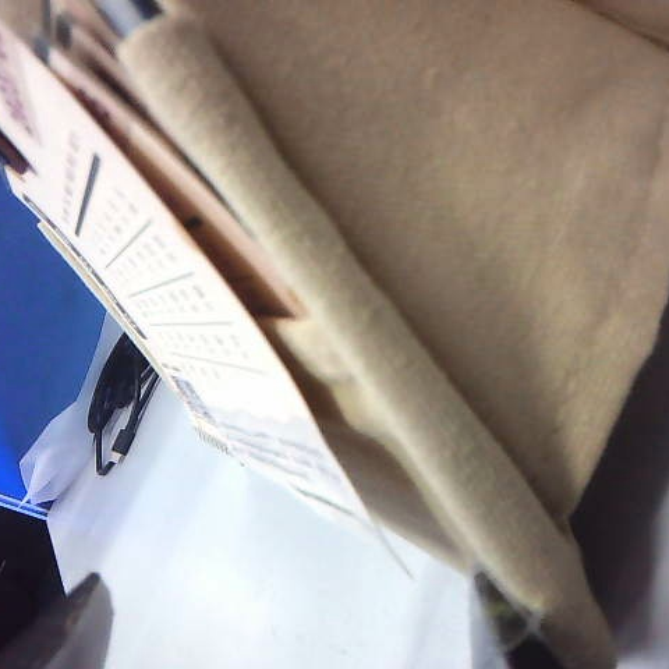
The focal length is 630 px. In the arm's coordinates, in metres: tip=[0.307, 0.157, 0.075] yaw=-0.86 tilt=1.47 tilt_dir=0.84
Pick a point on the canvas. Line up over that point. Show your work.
Canvas: at (452, 237)
Spot straight below the gripper: below the image
Offset right in the image ≈ 0.044 m
Offset up in the image ≈ 0.037 m
Image right, in the arm's axes = (cos(yaw), sin(yaw)) = (cos(-0.86), sin(-0.86)) = (0.652, -0.758)
Image up, in the arm's axes = (-sin(yaw), cos(yaw)) = (0.758, 0.652)
Move = offset right × image right + offset up × image up = 0.044 × (0.652, -0.758) + 0.037 × (0.758, 0.652) = (0.057, -0.009) m
New position = tip + move = (0.307, 0.157) + (0.057, -0.009) = (0.364, 0.148) m
Distance to move = √(0.057² + (-0.009)²) = 0.058 m
Already lined up (within 0.02 m)? 0.058 ≥ 0.02, so no
